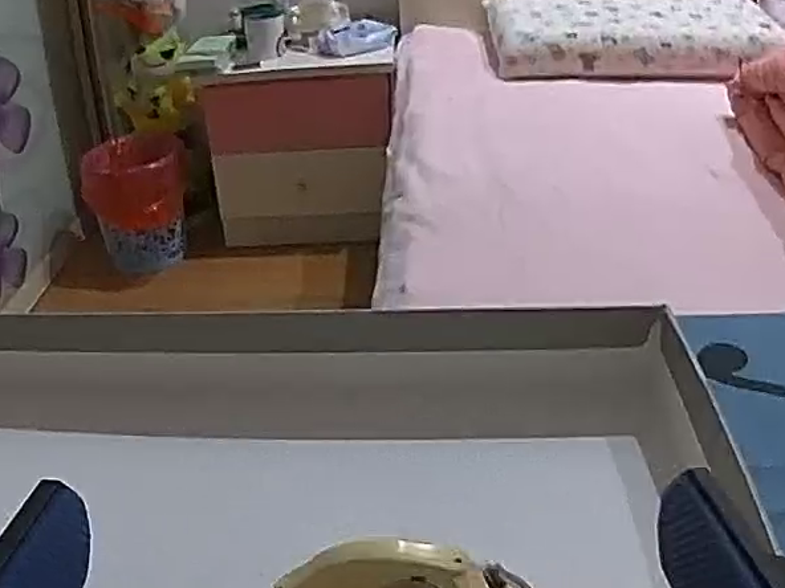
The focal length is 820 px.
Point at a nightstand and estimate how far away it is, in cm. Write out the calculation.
Location: (299, 131)
Endpoints: (295, 51), (305, 242)
Span in pixels = sqrt((305 - 295)**2 + (242 - 51)**2) = 191 px
Real span ~ 46.2 cm
Distance = focal length * real span / span in pixels = 820 * 46.2 / 191 = 198.3 cm
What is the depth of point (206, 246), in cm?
205.3
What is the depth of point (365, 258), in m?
1.94
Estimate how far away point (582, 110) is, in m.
1.46
